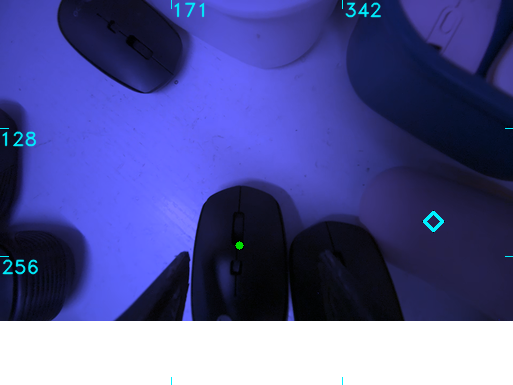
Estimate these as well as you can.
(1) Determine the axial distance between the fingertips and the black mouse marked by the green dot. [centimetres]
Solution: 0.8 cm
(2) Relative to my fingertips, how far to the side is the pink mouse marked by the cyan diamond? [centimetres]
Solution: Right 9.1 cm
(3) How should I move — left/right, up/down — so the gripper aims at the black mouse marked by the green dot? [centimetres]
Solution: Left 0.9 cm; up 0.1 cm
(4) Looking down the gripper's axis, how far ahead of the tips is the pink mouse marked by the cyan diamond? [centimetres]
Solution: 0.7 cm
